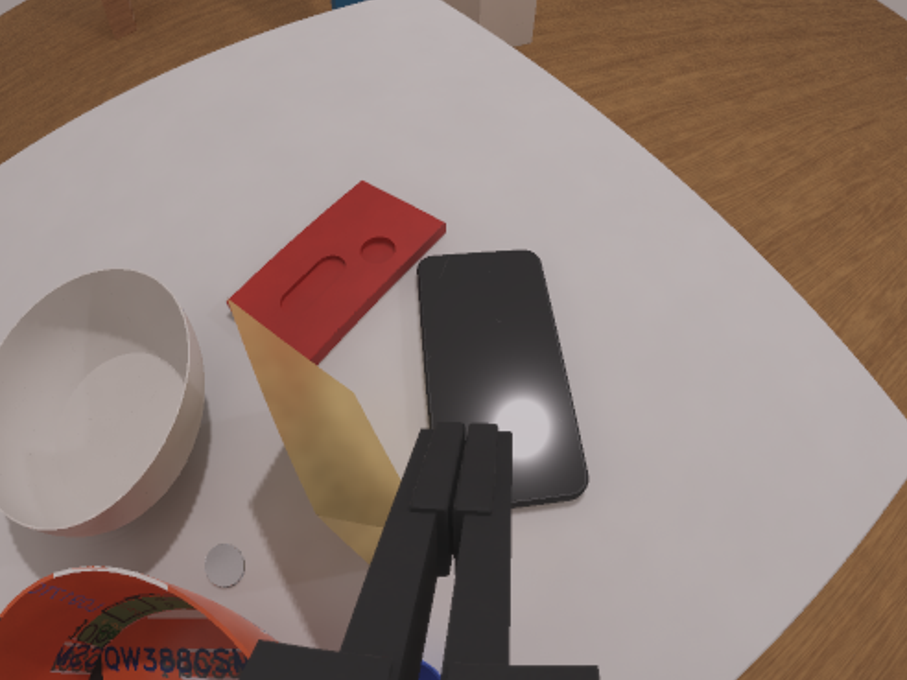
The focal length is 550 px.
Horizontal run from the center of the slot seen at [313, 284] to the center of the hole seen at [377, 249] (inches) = 1.7 inches
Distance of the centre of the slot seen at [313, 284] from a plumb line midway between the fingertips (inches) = 6.7 inches
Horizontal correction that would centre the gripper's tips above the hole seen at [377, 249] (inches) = 7.0 inches
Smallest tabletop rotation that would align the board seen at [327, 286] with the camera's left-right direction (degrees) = 54°
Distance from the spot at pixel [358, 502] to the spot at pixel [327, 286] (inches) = 6.4 inches
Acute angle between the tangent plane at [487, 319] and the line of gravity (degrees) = 90°
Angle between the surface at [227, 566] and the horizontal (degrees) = 0°
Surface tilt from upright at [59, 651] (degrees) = 6°
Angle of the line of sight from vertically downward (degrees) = 32°
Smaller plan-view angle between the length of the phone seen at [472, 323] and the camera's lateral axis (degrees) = 84°
